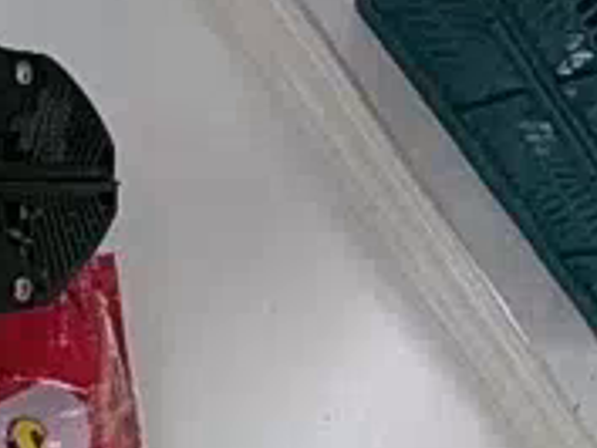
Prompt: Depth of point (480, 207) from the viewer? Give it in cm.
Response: 41.6

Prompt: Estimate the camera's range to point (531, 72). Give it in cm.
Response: 34.2

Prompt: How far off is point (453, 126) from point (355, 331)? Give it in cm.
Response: 12.7

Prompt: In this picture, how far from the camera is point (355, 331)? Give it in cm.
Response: 34.8

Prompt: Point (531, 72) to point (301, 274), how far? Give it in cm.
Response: 14.6

